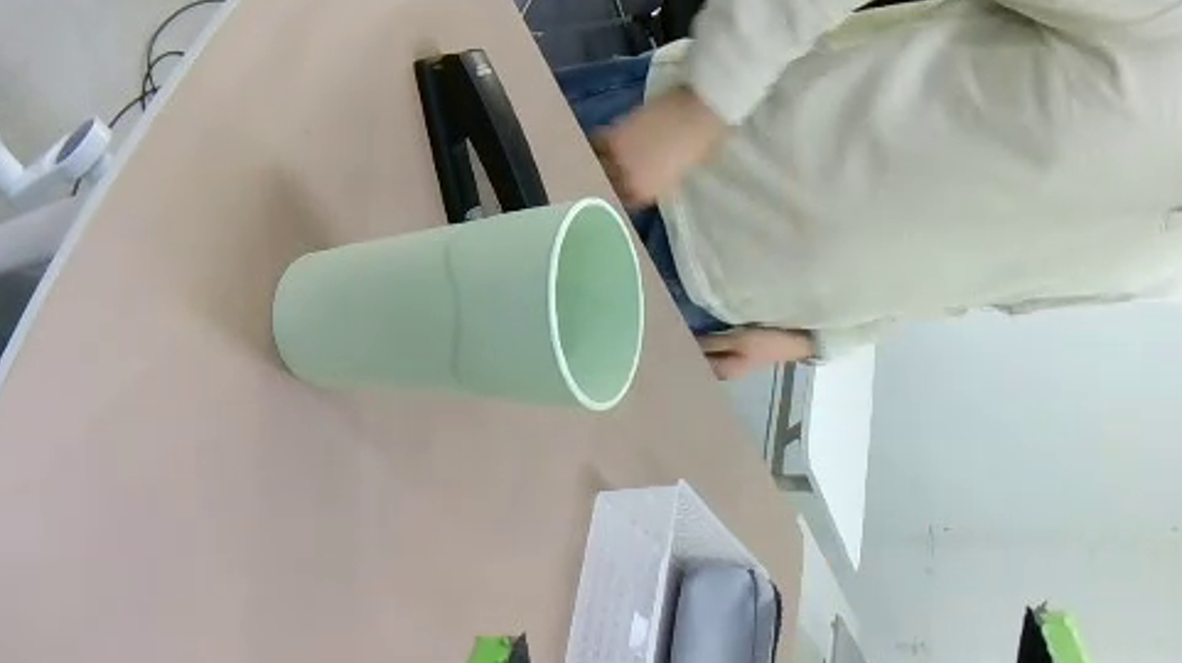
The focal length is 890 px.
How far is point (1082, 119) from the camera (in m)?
0.77
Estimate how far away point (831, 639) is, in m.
2.28
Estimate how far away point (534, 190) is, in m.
0.51
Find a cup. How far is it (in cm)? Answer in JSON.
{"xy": [463, 308], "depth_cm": 33.5}
